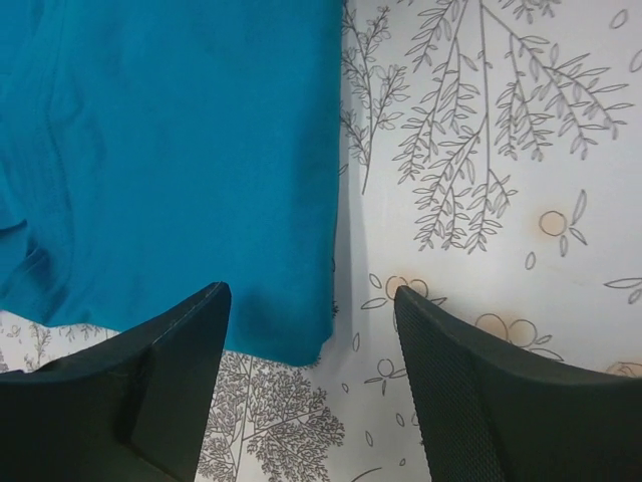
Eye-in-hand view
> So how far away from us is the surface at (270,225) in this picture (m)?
0.17 m
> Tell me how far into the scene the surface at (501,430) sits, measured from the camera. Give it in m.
0.06 m
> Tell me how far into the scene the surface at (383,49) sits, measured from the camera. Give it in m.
0.16 m
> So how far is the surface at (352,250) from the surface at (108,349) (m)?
0.10 m
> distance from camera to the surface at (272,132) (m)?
0.17 m
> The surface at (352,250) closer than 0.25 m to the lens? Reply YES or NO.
YES
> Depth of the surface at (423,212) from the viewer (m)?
0.15 m
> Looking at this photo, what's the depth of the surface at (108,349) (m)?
0.08 m
